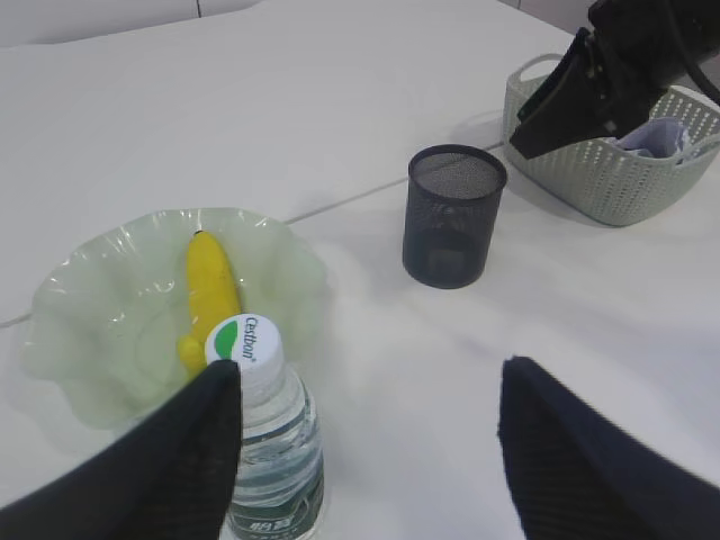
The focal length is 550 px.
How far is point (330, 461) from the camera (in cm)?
38.1
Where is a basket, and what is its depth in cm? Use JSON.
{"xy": [619, 188], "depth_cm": 53.4}
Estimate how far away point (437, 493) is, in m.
0.366
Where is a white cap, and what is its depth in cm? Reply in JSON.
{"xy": [245, 340], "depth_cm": 23.5}
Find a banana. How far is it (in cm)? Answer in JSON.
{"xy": [210, 284], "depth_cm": 44.4}
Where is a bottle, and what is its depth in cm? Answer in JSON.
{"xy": [276, 503], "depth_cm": 28.1}
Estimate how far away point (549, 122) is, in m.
0.376
